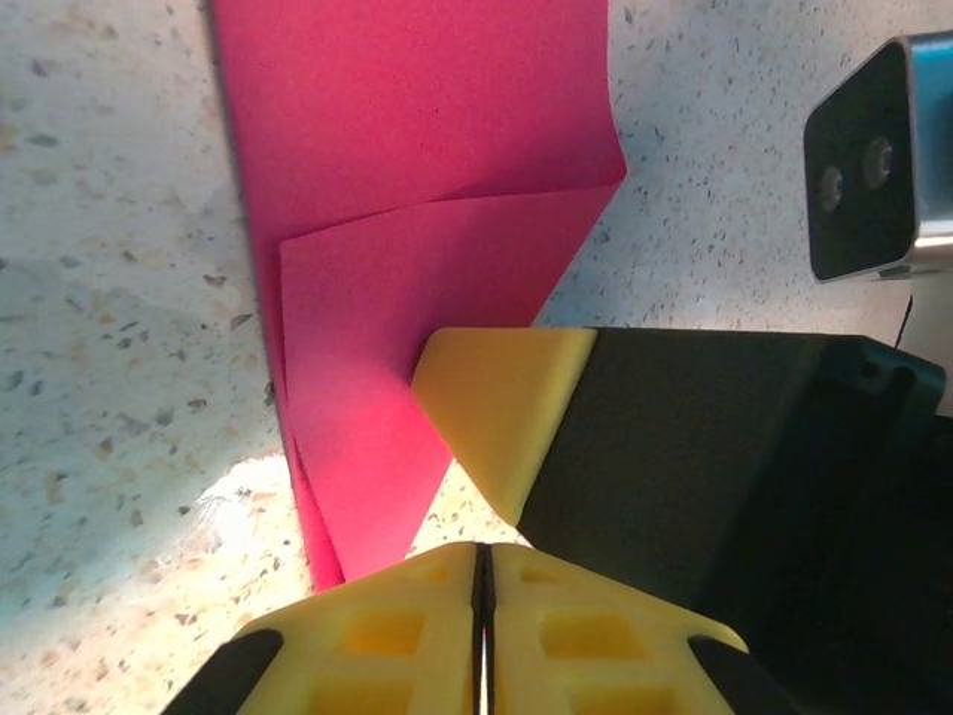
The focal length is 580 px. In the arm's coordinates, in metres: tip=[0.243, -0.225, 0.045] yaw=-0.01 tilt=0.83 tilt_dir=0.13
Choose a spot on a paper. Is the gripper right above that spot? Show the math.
Paper: pixel (432, 163)
Where the gripper would land: (351, 481)
Gap right in the image ≈ 0.024 m
Gap up in the image ≈ 0.060 m
Image right, in the arm's axes = (cos(yaw), sin(yaw)) = (cos(-0.01), sin(-0.01)) = (1.000, -0.010)
Image up, in the arm's axes = (-sin(yaw), cos(yaw)) = (0.010, 1.000)
Move = gap right × image right + gap up × image up = 0.024 × (1.000, -0.010) + 0.060 × (0.010, 1.000) = (0.025, 0.060) m
New position = tip + move = (0.243, -0.225) + (0.025, 0.060) = (0.268, -0.165) m
Length of the move = √(0.025² + 0.060²) = 0.065 m
Lined up (within 0.02 m)? 0.065 ≥ 0.02, so no
